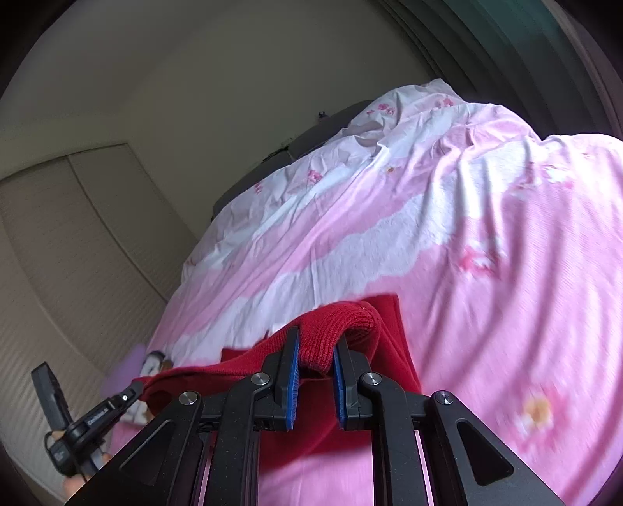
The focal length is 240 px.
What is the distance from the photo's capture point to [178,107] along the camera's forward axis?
173.4cm

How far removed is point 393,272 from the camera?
1.133ft

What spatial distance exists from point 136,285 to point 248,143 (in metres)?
1.590

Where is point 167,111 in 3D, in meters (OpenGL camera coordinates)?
(-1.528, 1.588, -1.732)

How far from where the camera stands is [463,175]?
34.7 cm

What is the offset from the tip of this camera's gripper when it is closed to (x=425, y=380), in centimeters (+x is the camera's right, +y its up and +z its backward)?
(11.6, -8.6, -8.7)

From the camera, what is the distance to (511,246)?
224 mm

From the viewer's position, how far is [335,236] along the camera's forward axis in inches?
19.54

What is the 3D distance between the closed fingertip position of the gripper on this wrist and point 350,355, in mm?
38

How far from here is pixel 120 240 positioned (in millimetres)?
1461

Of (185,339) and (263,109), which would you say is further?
(263,109)

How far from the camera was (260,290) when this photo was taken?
530 mm

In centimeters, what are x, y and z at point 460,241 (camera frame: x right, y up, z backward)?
(20.3, 3.4, -29.2)

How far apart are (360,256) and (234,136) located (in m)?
2.131

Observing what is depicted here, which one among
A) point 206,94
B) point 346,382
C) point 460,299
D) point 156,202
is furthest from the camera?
point 156,202

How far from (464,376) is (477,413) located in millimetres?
44

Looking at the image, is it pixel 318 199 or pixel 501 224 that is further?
pixel 318 199

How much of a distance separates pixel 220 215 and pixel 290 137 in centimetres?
139.9

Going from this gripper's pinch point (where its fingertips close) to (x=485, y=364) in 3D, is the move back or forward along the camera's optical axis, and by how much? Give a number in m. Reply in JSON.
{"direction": "forward", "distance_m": 0.048}

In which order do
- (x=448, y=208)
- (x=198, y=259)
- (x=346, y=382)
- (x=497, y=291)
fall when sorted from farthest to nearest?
(x=198, y=259) > (x=448, y=208) > (x=497, y=291) > (x=346, y=382)

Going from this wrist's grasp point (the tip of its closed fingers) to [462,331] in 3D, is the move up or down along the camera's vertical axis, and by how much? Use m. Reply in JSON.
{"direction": "down", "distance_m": 0.037}

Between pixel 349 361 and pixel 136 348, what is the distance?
29.67 inches

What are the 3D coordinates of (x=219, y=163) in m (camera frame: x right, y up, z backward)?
(-0.942, 0.996, -2.065)

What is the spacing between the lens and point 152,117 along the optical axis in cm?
173.4

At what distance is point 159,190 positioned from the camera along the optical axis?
2.128 metres

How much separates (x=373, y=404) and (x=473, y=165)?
0.458 metres
